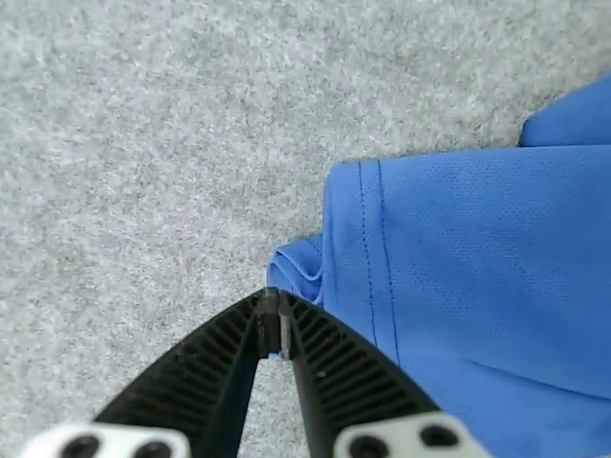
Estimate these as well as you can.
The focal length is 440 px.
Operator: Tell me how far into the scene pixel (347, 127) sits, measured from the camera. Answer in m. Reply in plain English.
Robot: Roughly 0.167 meters from the viewpoint.
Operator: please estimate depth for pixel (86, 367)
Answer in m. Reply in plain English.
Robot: Roughly 0.192 meters from the viewpoint.
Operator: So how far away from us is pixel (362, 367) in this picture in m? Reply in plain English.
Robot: Looks like 0.097 meters.
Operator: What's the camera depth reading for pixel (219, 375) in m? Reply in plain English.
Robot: 0.094 meters or so.
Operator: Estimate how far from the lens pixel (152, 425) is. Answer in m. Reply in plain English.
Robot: Estimated at 0.079 meters.
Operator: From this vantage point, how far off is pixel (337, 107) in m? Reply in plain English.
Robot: About 0.166 meters from the camera.
